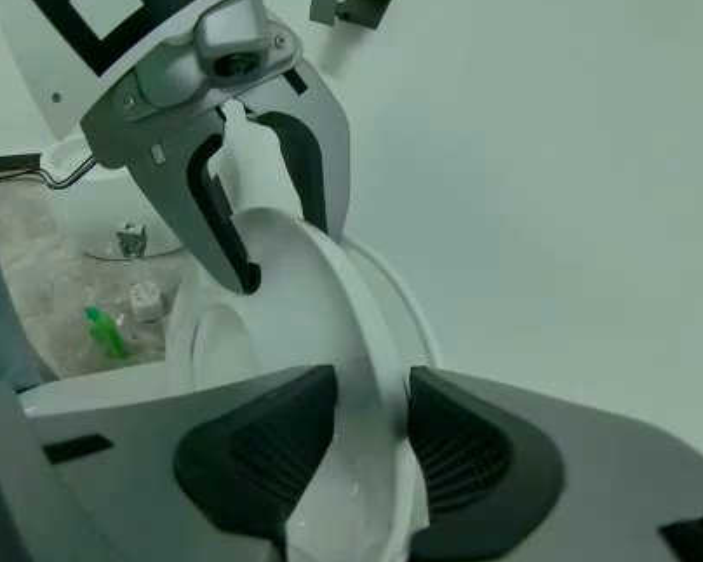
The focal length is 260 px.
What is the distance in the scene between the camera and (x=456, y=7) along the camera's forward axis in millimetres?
280

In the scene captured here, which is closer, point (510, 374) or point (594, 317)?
point (594, 317)

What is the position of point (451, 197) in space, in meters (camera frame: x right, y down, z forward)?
(0.163, -0.134, 0.393)

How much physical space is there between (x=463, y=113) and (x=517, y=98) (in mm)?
89

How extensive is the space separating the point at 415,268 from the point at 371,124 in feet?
1.032

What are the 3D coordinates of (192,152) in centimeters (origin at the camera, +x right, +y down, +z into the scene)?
(-7.1, -5.4, 9.7)

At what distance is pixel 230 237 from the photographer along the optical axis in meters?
0.133

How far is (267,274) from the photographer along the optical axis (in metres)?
0.155

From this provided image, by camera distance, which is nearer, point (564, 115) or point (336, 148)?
point (336, 148)

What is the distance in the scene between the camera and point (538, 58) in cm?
23.0

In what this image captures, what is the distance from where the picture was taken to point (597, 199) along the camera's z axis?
0.237m

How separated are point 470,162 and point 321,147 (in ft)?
1.066

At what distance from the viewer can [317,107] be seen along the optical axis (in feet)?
0.364

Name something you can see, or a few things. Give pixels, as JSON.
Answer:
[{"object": "lid", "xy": [361, 333]}]

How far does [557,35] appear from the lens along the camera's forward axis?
0.649 ft

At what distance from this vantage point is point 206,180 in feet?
0.374

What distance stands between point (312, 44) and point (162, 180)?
79.9 cm

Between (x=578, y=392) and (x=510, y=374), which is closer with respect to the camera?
(x=578, y=392)
